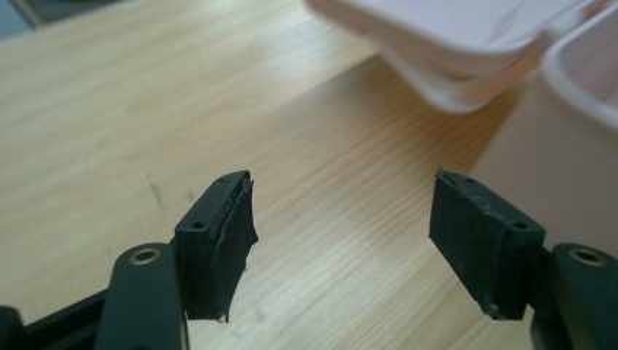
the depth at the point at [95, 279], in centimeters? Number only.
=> 21.9
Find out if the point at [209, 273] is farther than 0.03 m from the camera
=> yes
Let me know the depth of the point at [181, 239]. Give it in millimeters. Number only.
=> 68
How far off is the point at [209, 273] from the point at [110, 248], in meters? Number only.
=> 0.210
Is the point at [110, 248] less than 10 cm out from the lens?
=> no
